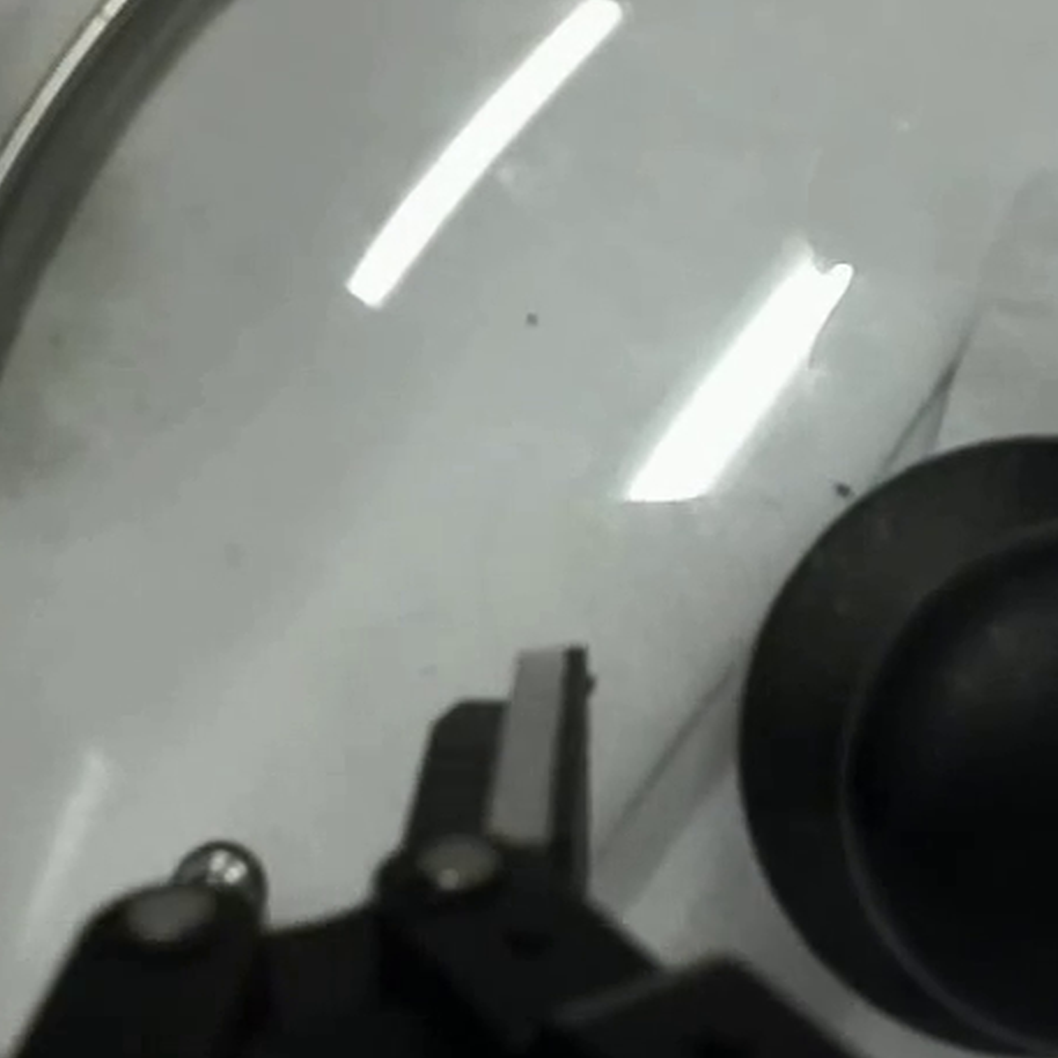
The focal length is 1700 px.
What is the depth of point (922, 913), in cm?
14.8
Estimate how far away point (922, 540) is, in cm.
16.5
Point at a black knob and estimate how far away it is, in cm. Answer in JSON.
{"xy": [1056, 700], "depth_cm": 14.9}
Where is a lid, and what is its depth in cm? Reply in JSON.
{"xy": [779, 98], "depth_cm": 19.9}
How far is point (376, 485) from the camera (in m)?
0.198
